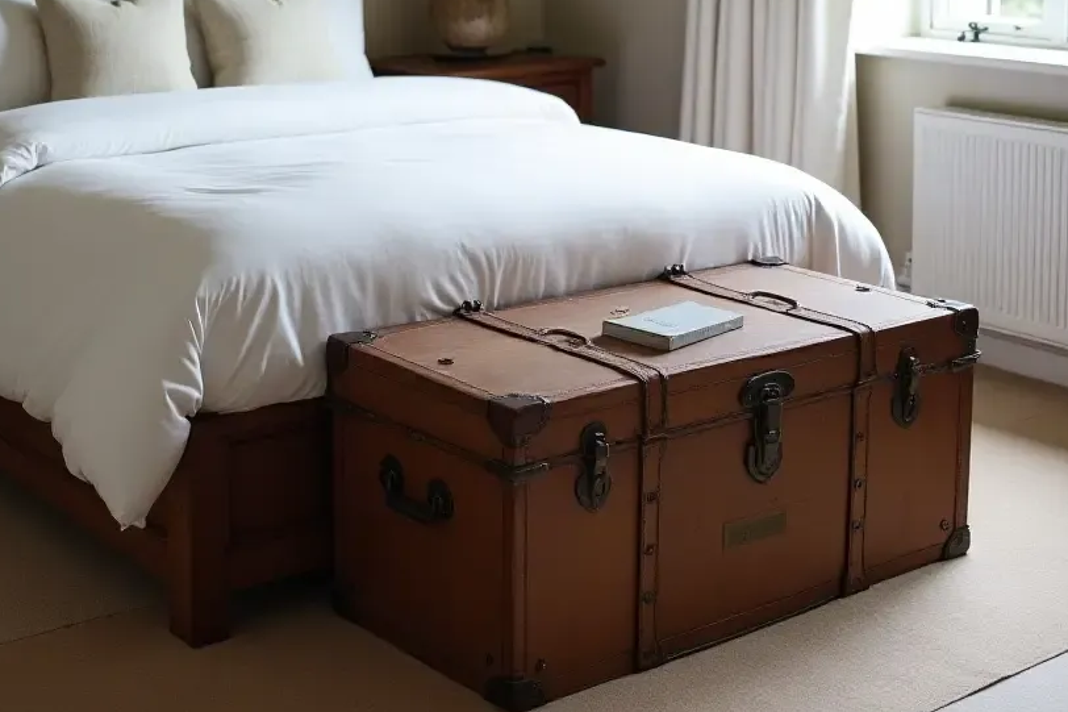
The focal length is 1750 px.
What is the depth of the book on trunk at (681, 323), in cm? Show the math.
Edge pixels: (613, 339), (734, 312)
Actual span ≈ 21.4 cm
Span in pixels = √((734 − 613)² + (339 − 312)²) = 124 px
Distance from the camera = focal length × actual span / span in pixels = 1750 × 21.4 / 124 = 302.0 cm
